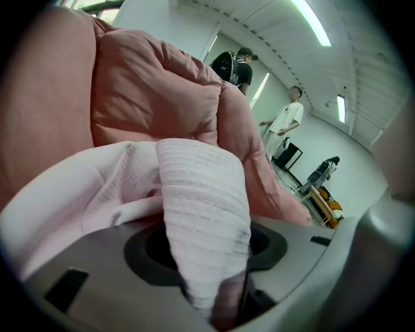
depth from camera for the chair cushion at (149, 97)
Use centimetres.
13.3 centimetres
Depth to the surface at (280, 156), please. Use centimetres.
352.8 centimetres
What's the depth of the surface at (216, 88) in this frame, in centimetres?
26.7 centimetres
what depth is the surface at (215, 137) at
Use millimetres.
332 millimetres
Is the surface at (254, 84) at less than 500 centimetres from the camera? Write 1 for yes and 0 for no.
1
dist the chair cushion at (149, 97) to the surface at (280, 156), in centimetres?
462.4 centimetres
